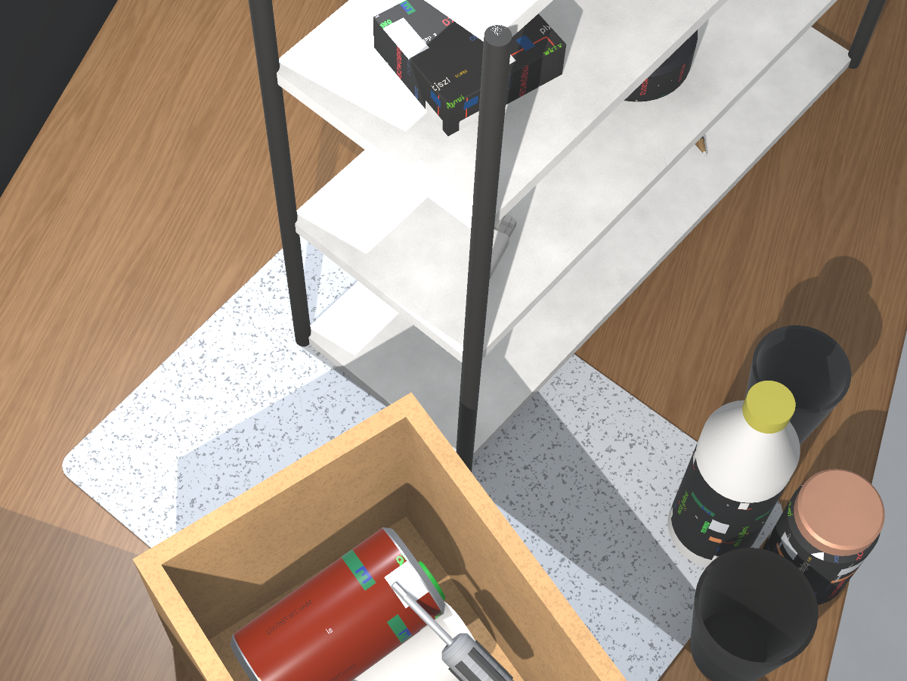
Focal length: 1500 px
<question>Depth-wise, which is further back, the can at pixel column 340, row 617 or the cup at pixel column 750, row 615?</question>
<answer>My answer is the cup.</answer>
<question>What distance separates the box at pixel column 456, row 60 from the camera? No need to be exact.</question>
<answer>Estimated at 84 centimetres.</answer>
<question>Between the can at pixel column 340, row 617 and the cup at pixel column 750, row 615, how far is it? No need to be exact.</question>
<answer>I get 32 centimetres.</answer>
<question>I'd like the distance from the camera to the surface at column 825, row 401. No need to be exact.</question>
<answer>Looks like 109 centimetres.</answer>
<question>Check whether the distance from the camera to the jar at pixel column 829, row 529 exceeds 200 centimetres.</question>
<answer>No</answer>
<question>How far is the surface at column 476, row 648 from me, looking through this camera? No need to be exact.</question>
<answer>About 90 centimetres.</answer>
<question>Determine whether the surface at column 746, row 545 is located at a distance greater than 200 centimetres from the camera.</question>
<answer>No</answer>
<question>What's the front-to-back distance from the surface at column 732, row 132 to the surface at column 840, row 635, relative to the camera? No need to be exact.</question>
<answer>My estimate is 67 centimetres.</answer>
